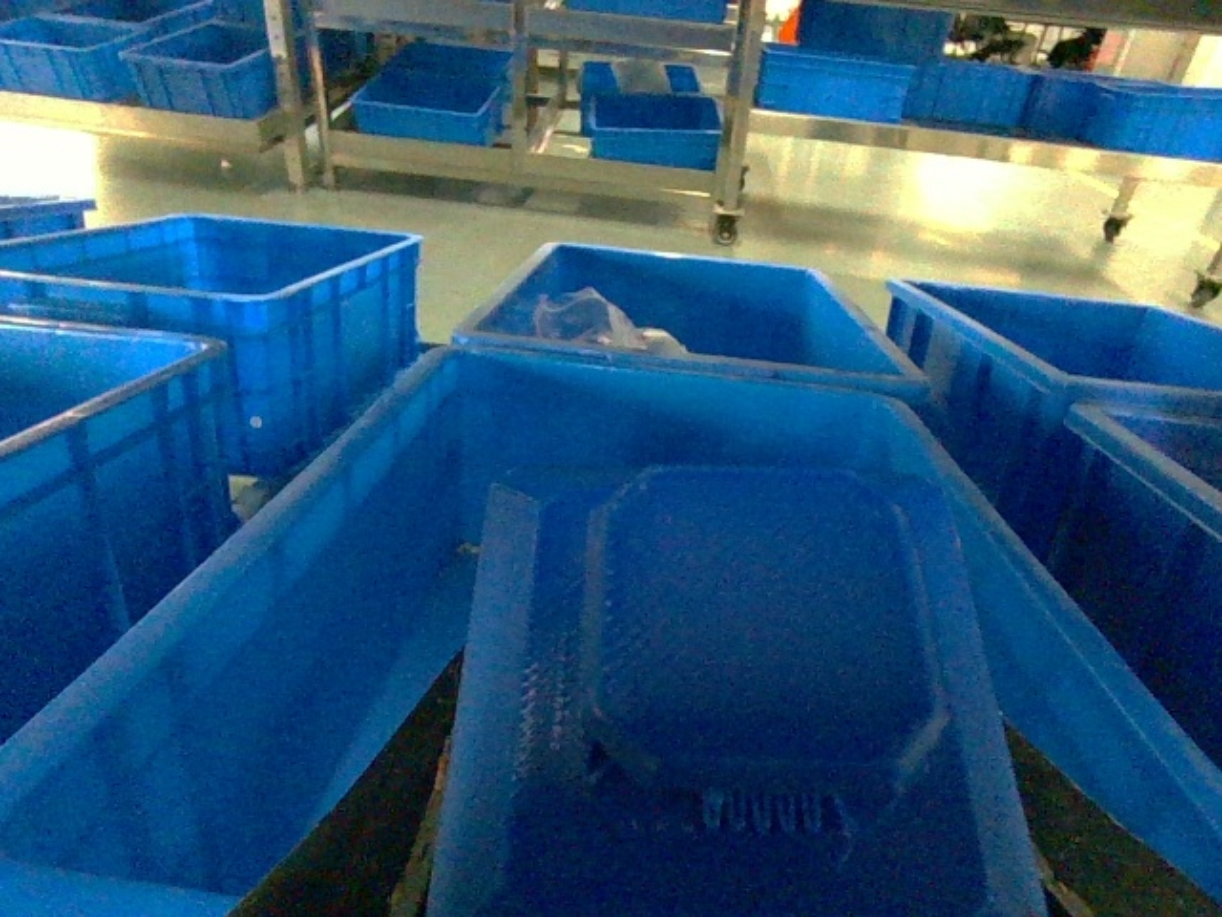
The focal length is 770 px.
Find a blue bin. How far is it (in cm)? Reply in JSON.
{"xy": [770, 753], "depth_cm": 6.1}
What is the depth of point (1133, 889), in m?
0.058
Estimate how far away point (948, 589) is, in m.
0.069
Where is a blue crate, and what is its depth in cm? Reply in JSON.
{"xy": [312, 304], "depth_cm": 68.0}
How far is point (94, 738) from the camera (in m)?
0.199
